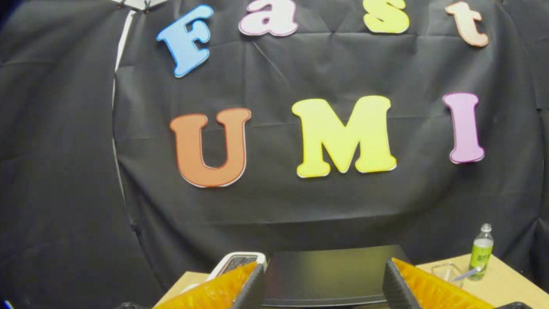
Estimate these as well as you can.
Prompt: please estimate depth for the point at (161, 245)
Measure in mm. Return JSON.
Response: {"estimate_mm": 834}

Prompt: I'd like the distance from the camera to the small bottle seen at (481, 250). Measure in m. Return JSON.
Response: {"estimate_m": 0.437}

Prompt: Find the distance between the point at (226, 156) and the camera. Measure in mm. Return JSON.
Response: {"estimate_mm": 841}

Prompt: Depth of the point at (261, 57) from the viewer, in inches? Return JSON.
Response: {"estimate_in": 33.7}

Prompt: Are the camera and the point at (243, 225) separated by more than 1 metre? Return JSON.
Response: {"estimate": false}

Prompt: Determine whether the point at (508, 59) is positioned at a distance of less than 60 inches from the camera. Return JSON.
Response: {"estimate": true}

